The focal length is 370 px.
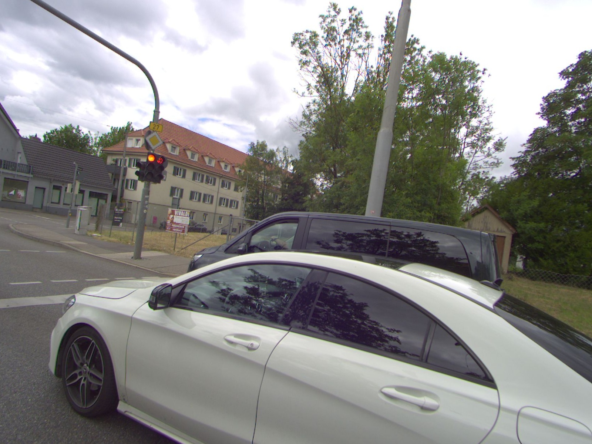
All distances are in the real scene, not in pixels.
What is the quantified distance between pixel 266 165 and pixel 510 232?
28.0 m

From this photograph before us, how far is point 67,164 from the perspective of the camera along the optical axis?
4065 centimetres

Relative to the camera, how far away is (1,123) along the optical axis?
36.6 metres

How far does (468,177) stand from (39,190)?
3947 centimetres

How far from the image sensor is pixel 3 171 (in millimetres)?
33504

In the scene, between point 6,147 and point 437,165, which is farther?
point 6,147

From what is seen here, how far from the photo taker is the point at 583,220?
19889mm

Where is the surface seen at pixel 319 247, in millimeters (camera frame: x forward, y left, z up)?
(2356, -150, -160)

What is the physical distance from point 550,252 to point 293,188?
30532mm

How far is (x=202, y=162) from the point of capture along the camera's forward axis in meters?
57.2

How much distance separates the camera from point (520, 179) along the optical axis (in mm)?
23028

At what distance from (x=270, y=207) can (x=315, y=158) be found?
19.9 metres

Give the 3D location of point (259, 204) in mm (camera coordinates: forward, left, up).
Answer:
(43804, 4454, 1985)

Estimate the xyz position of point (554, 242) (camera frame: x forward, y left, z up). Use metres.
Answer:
(20.17, -13.97, -1.11)

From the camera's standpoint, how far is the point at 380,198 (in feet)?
31.4

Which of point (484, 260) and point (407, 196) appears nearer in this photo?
point (484, 260)

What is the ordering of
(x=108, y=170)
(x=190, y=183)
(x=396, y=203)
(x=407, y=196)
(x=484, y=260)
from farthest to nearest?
(x=190, y=183) → (x=108, y=170) → (x=407, y=196) → (x=396, y=203) → (x=484, y=260)

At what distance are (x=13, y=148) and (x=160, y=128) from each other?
1459 inches

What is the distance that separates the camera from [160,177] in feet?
37.1

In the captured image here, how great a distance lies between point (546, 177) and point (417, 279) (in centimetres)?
2446

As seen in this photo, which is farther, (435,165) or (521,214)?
(521,214)

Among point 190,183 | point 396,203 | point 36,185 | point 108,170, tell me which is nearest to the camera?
point 396,203

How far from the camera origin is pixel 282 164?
159 ft
